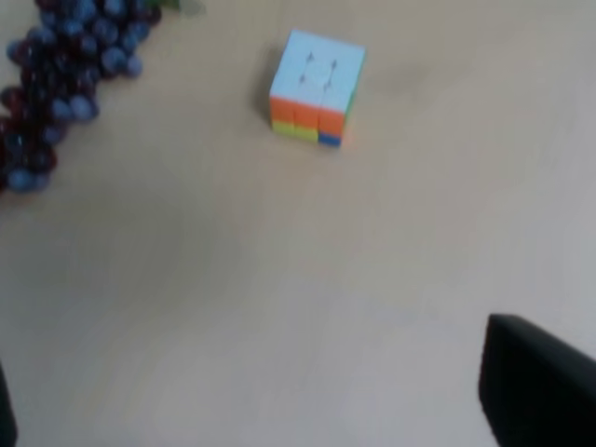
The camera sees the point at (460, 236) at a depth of 15.9 in.
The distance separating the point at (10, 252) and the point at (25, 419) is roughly 4.6 in.
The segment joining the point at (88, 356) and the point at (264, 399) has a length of 4.8 in.
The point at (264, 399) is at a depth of 14.8 in.
